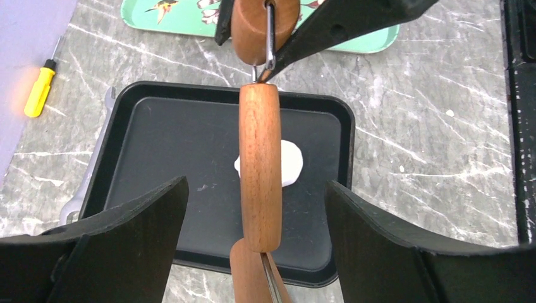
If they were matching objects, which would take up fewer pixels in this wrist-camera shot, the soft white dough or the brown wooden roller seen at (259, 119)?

The soft white dough

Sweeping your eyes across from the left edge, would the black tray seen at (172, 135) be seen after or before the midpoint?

Before

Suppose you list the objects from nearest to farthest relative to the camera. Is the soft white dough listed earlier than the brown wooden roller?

No

